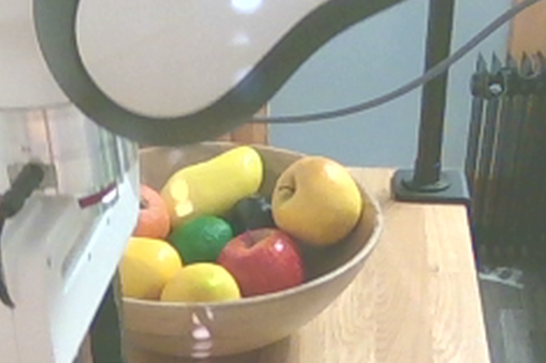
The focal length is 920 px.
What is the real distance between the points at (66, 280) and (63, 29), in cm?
15.4
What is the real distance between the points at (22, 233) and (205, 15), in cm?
15.6
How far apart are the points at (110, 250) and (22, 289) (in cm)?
11.9
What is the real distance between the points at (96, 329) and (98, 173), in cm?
15.3
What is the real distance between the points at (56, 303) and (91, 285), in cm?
6.1
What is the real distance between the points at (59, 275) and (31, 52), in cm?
10.9
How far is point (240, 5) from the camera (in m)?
0.33
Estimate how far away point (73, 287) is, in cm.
47.6
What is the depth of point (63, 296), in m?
0.46
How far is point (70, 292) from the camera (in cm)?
47.2
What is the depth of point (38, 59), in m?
0.44
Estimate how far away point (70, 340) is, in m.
0.47
